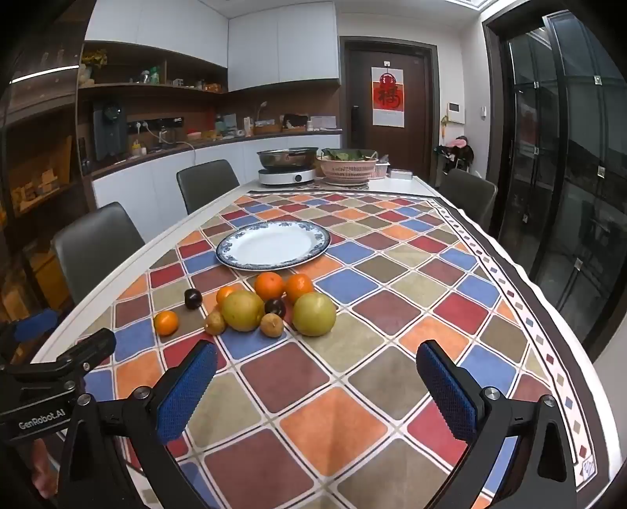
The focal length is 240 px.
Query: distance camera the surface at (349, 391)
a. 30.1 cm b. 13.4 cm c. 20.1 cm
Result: c. 20.1 cm
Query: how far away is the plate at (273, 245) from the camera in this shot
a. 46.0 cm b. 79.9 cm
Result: a. 46.0 cm
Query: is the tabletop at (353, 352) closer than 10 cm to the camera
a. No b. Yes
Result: a. No
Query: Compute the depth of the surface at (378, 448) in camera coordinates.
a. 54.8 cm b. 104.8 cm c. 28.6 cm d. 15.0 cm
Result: d. 15.0 cm
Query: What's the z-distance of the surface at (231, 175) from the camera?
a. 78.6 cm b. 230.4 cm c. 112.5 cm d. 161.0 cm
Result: c. 112.5 cm
